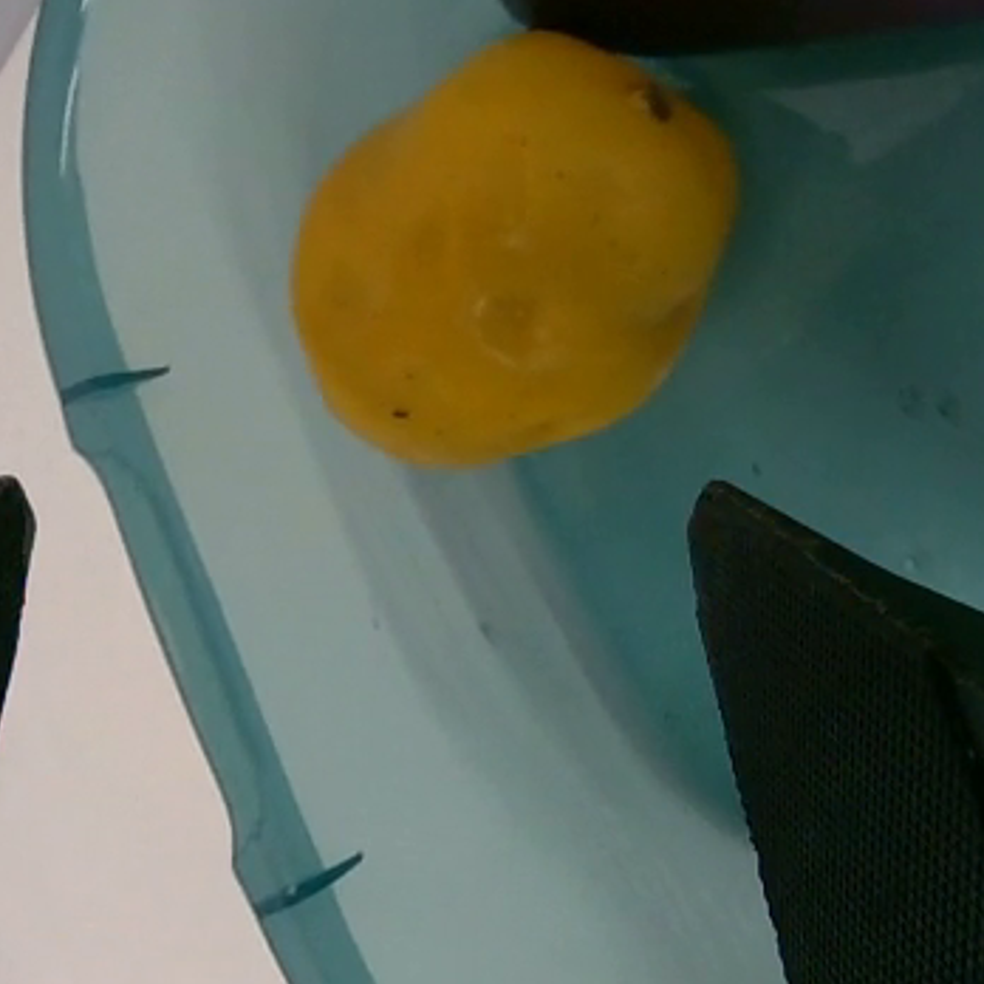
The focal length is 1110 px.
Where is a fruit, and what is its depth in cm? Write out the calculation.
Position in the image: (510, 250)
Edges: (326, 398), (708, 119)
Apparent span = sqrt((708 - 326)^2 + (398 - 119)^2) = 473 px
Real span ≈ 7.6 cm
Distance from the camera = focal length * real span / apparent span = 1110 * 7.6 / 473 = 17.8 cm
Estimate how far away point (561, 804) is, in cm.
25.4
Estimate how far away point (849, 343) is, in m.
0.20
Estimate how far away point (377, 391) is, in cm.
18.5
